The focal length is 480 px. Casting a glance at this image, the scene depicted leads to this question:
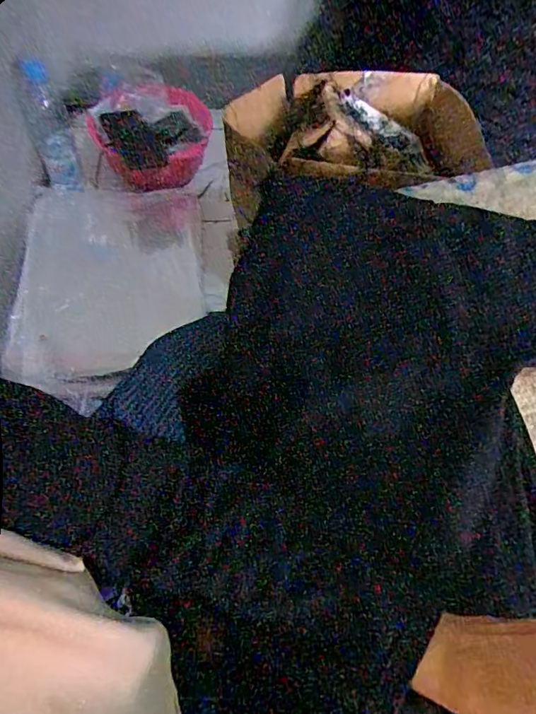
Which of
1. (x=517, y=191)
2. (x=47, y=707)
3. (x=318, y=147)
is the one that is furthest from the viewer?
(x=318, y=147)

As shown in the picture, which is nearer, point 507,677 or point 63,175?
point 507,677

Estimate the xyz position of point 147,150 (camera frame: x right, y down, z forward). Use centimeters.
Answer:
(-20.0, -34.4, 79.0)

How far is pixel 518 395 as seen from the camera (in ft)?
1.334

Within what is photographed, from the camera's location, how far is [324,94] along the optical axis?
657 mm

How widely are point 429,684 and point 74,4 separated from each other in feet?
2.352

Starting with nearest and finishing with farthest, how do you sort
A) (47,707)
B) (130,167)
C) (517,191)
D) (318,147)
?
(47,707) → (517,191) → (318,147) → (130,167)

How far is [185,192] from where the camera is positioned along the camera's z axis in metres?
0.842

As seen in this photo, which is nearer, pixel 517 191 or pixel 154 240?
pixel 517 191

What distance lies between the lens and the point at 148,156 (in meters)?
0.799

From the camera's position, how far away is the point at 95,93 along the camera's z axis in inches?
28.22

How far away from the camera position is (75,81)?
2.324ft

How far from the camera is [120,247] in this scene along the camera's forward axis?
0.907 metres

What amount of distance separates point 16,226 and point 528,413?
2.666 feet

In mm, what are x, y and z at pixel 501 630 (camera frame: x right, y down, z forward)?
(141, 166, 288)

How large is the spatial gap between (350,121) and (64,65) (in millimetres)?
426

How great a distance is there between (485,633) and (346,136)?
591 millimetres

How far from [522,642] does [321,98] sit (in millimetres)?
630

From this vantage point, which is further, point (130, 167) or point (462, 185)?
point (130, 167)

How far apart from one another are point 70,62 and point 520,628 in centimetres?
83.8

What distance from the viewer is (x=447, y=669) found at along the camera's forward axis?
286 mm

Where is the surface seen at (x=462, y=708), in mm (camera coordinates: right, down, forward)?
(115, 208, 282)

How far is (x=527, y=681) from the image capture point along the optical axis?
0.880ft
